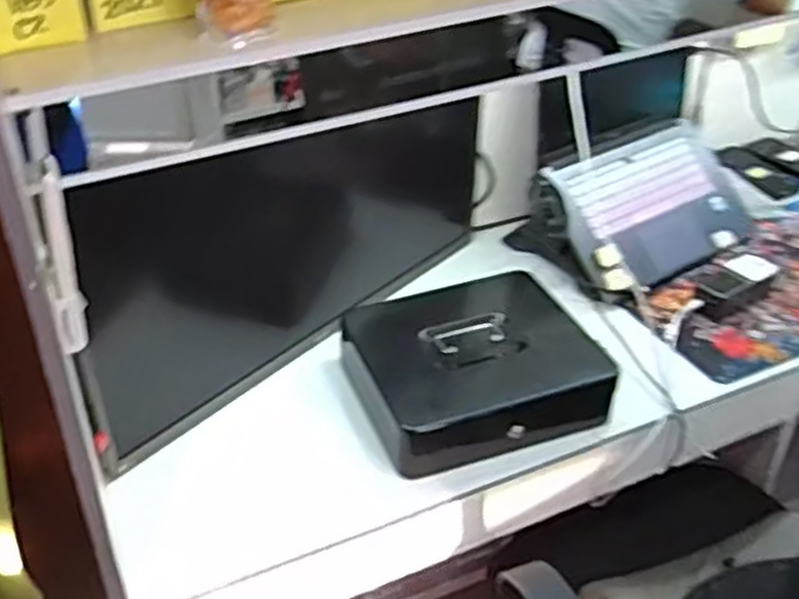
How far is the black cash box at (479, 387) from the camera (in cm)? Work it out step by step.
Edge pixels: (366, 417), (603, 349)
True span ≈ 32.9 cm
Apparent span = sqrt((603 - 366)^2 + (417 - 349)^2) = 247 px
Focal length ≈ 790 px
Depth = focal length * true span / apparent span = 790 * 32.9 / 247 = 105.2 cm
